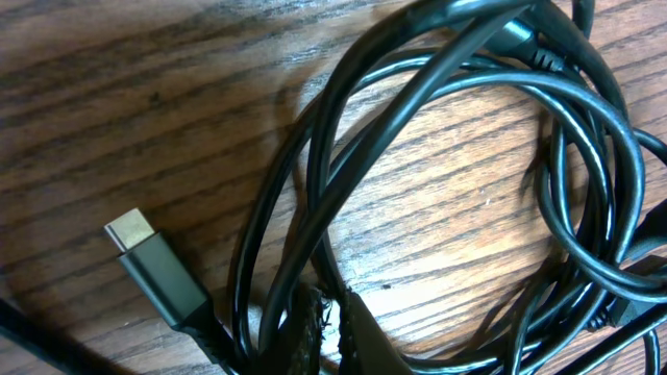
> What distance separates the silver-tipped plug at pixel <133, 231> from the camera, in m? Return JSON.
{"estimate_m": 0.077}
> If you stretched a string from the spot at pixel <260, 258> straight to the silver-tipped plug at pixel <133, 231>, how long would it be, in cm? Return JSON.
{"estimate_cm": 3.1}
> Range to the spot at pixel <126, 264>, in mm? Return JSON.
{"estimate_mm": 76}
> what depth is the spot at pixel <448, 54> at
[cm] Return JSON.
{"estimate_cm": 6.1}
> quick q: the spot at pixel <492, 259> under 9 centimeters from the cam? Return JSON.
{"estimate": false}
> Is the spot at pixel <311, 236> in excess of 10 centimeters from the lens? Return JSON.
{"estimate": false}
